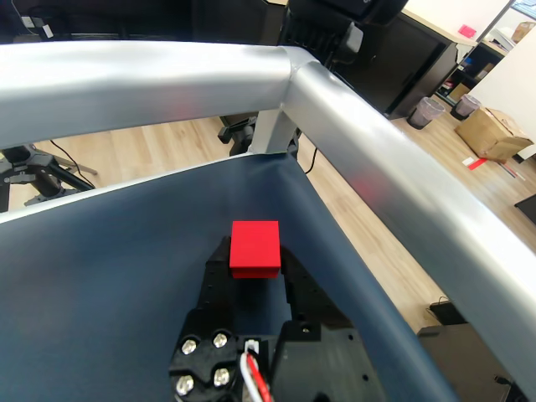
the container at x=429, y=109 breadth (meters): 0.22
